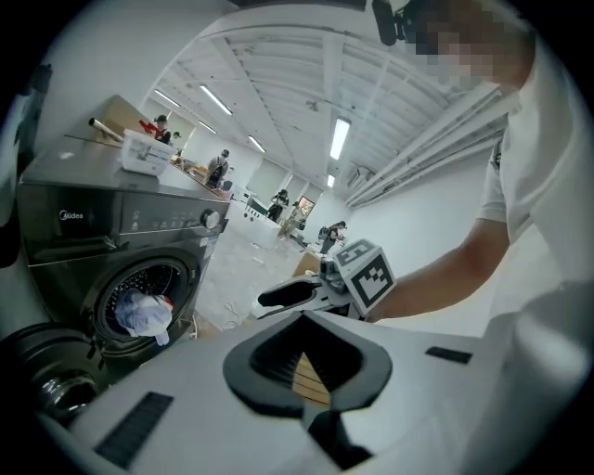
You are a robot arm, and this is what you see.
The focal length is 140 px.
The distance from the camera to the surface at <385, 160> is 2.06 m.
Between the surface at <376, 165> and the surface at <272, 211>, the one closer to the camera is the surface at <376, 165>.
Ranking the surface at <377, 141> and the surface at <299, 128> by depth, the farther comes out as the surface at <299, 128>.
